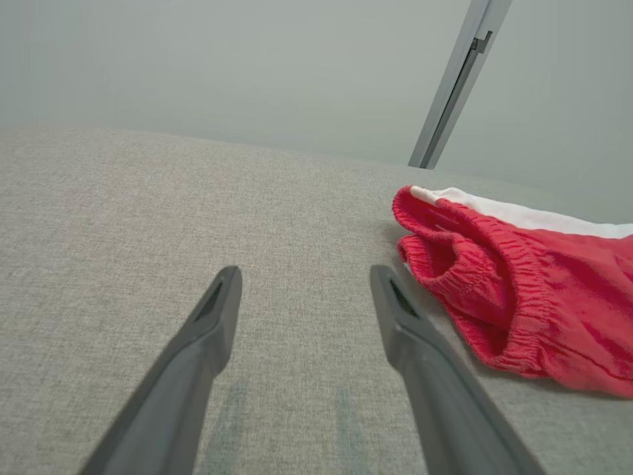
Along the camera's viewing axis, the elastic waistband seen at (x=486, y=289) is 16.3cm out.
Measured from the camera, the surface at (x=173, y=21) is 45.3cm away.
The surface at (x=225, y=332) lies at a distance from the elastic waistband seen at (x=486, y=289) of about 13.4cm.
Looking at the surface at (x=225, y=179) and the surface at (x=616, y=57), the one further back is the surface at (x=616, y=57).
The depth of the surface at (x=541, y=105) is 59.3cm.
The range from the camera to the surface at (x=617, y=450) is 15.2cm.
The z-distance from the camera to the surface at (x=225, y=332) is 8.2cm.
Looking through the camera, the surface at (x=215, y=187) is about 26.4cm away.
